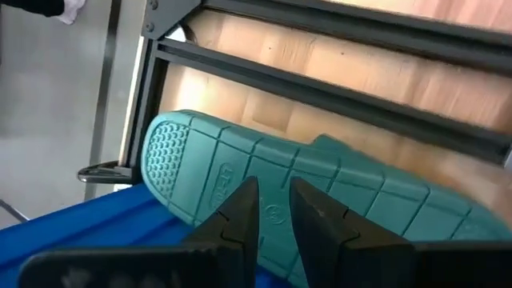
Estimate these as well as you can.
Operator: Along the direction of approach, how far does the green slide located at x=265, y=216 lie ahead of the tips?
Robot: 5.1 cm
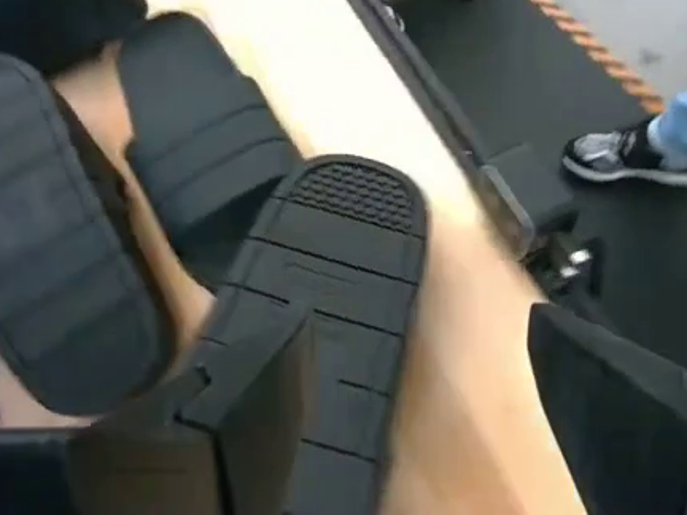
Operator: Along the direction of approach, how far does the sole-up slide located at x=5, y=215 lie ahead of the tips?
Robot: 17.3 cm
